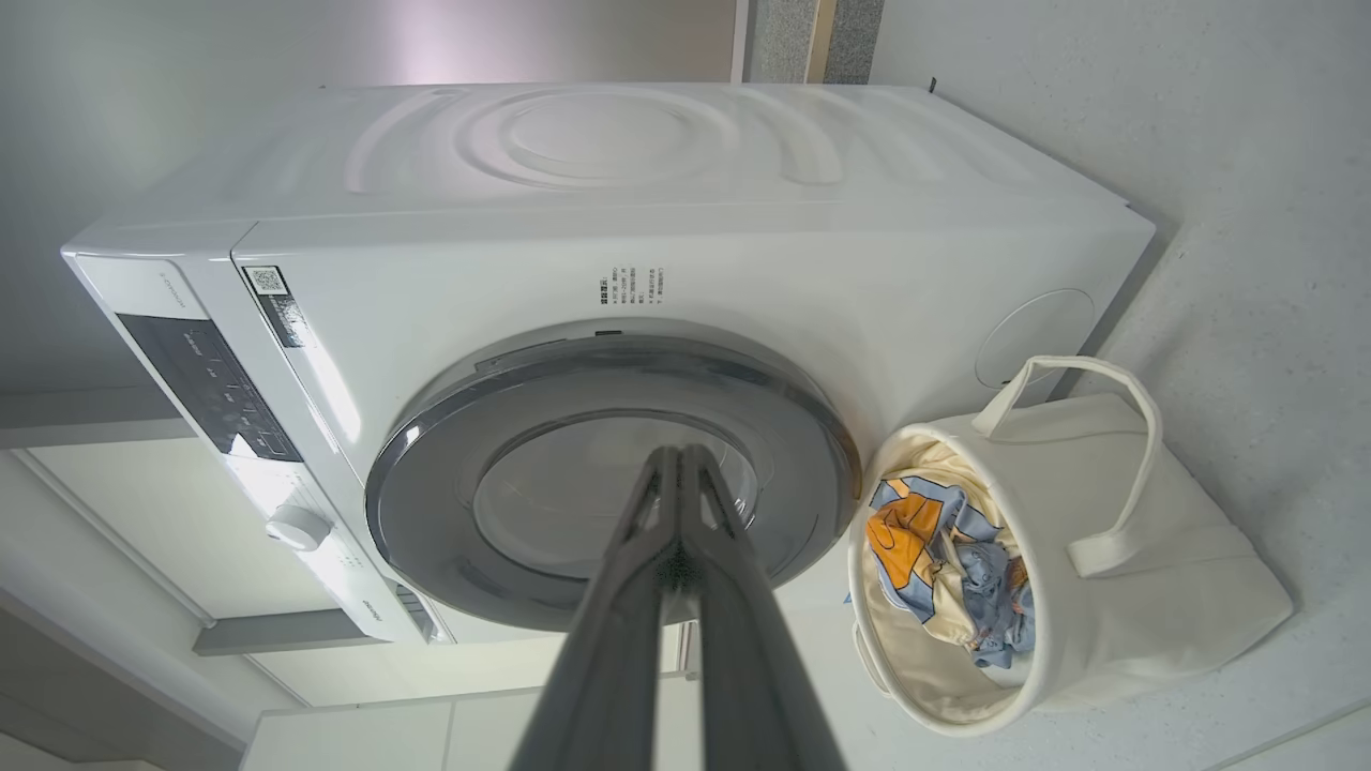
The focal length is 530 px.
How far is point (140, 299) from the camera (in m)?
0.36
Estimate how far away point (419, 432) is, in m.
0.42
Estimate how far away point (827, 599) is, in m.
0.81
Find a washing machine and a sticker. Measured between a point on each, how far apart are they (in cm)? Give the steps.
Washing machine: at (468, 287), depth ~ 38.0 cm
Sticker: at (635, 285), depth ~ 39.5 cm
Difference across the image ~ 11.9 cm
Depth difference = 39.5 - 38.0 = 1.5 cm
Distance = sqrt(difference across the image**2 + depth difference**2) = sqrt(11.9**2 + 1.5**2) = 12.0 cm
